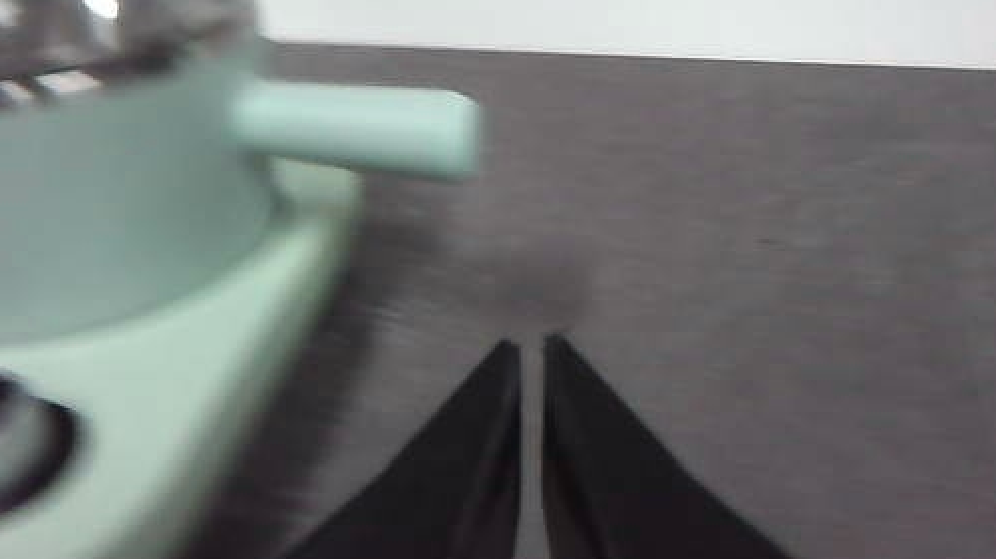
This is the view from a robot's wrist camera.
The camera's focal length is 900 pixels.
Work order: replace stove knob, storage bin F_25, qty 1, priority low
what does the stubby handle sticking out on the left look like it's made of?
It looks like smooth molded plastic.
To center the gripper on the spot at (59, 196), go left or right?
left
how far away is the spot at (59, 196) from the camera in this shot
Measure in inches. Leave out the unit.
11.0
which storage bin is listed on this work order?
The storage bin listed is F_25.
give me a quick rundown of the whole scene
A blurry, pale green toy-like stove sits at the left with a matching pot on it, its handle pointing right. The rest is mostly a dark greyish surface with a white strip along the top. Two dark gripper fingers come in from the bottom.
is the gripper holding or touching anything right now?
Nothing that I can see
